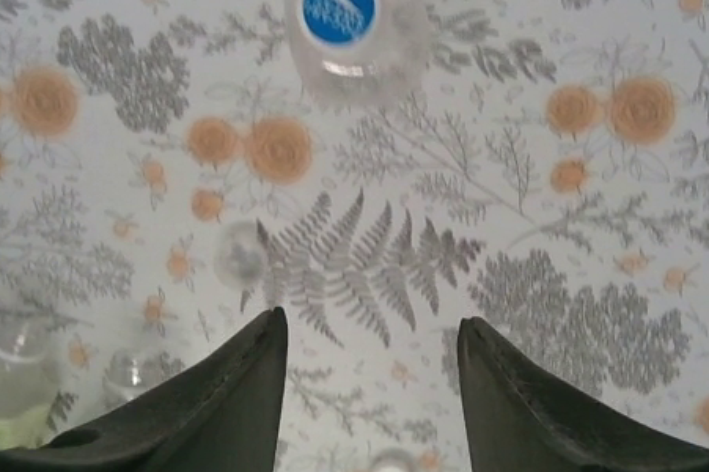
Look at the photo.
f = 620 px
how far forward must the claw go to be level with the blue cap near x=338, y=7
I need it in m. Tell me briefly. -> The approach-axis offset between the TCP and the blue cap near x=338, y=7 is 0.11 m.
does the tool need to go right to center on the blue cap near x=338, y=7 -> nope
